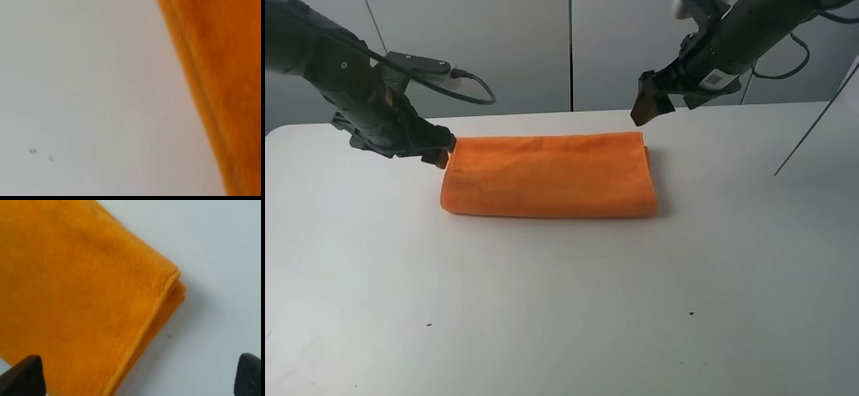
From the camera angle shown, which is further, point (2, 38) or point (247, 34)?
point (2, 38)

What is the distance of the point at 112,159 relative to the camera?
0.216 metres

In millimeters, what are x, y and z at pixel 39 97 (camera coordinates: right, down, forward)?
(-39, 0, 227)

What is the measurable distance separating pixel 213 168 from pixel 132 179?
0.109 ft

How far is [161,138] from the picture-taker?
0.213 m

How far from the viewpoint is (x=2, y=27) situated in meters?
0.236

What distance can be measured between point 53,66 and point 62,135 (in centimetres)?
3.0

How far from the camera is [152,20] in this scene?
0.220 metres

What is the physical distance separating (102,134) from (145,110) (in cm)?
2.1

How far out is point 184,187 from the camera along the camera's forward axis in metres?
0.208

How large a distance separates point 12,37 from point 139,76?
2.39 inches

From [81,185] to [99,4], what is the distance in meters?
0.077

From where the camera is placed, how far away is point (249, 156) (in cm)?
19.4

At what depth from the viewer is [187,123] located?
21.1cm

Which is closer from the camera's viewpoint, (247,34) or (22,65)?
(247,34)

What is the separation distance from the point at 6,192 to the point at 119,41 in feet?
0.262

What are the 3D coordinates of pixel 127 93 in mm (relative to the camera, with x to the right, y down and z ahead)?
(-1, -2, 219)

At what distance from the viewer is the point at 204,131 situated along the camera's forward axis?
0.209m

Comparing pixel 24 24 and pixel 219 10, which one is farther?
pixel 24 24

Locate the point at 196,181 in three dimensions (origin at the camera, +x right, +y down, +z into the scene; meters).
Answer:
(0.026, 0.033, 0.207)

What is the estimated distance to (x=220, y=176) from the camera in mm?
205
